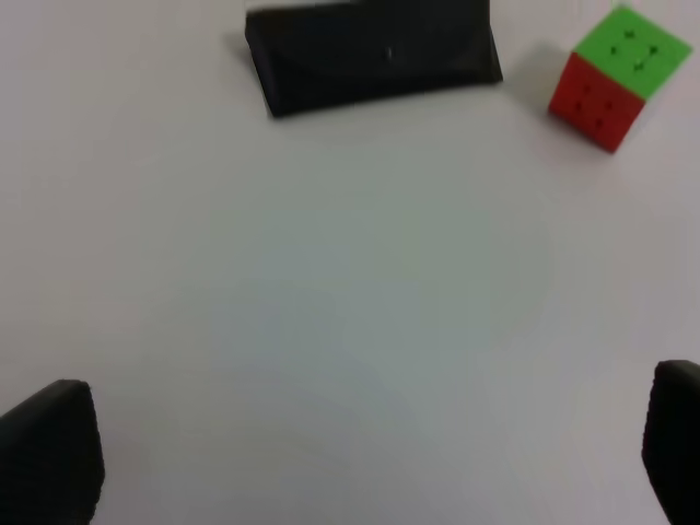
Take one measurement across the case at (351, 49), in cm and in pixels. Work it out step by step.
True size ≈ 14.8 cm
Endpoints: (255, 65), (490, 28)
Apparent size = √((490 − 255)² + (65 − 28)²) = 238 px
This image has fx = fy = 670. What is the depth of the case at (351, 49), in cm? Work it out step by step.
Depth = focal length × true size / apparent size = 670 × 14.8 / 238 = 41.7 cm
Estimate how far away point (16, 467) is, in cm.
9.5
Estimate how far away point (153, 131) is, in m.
0.402
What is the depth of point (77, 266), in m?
0.365
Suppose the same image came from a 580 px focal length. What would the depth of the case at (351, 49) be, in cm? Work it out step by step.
Depth = focal length × true size / apparent size = 580 × 14.8 / 238 = 36.1 cm
